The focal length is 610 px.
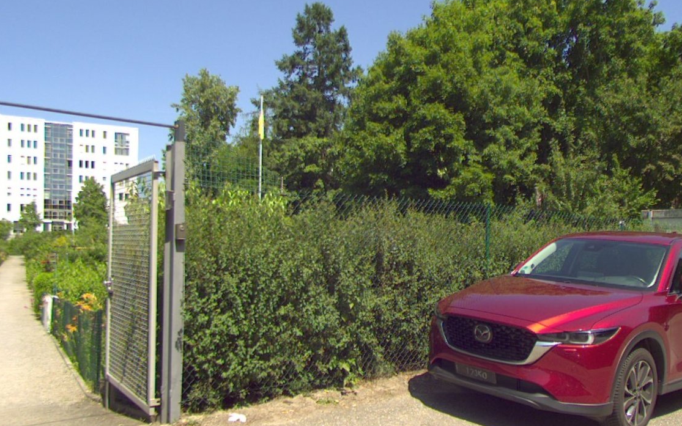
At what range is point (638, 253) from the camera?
778cm

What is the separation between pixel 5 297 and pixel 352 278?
3362cm

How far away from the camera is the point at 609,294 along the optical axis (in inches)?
194

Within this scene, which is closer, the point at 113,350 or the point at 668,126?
the point at 113,350

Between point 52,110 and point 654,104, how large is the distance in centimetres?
2498

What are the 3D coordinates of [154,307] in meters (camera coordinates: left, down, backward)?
(1.52, 0.74, -4.91)

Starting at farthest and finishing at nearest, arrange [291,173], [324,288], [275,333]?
[291,173] → [324,288] → [275,333]

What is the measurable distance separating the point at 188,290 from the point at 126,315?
1130 mm

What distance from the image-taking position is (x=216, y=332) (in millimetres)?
4941

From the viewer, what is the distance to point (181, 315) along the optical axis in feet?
15.5

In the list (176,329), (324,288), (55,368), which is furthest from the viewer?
(55,368)

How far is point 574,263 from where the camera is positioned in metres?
7.01

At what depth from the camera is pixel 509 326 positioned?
4.87 metres

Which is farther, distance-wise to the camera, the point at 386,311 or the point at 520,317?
the point at 386,311

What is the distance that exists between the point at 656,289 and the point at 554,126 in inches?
968

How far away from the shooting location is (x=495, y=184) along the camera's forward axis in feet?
87.8

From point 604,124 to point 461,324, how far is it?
83.4 ft

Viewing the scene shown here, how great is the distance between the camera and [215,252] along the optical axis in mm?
5074

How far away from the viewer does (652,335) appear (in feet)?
16.3

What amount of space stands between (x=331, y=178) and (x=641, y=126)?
26921 millimetres

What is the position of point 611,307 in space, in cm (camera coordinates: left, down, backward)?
(-216, 73, -482)

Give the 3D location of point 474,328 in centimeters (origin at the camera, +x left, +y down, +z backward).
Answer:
(-113, 94, -509)

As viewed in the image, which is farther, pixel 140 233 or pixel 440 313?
pixel 440 313
